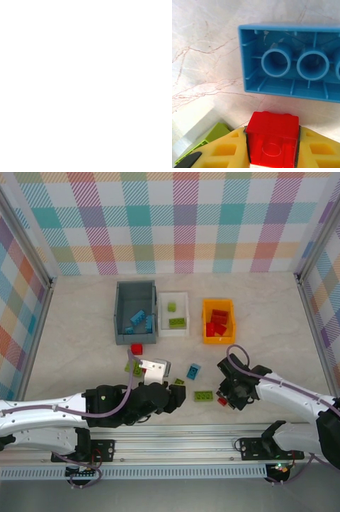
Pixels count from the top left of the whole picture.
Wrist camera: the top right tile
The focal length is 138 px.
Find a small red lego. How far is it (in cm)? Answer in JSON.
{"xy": [272, 127], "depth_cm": 8.6}
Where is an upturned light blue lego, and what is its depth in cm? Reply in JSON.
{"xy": [310, 67], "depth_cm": 7.4}
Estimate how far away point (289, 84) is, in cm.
7.3
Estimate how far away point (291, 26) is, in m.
0.053
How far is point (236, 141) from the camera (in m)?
0.071
